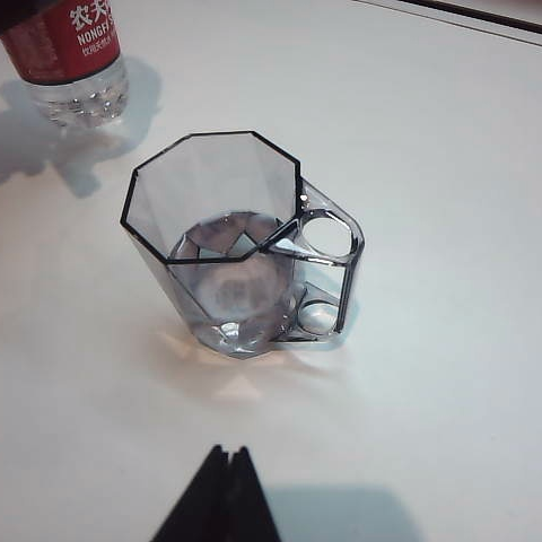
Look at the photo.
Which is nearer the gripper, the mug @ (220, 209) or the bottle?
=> mug
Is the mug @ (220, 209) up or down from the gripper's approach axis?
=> down
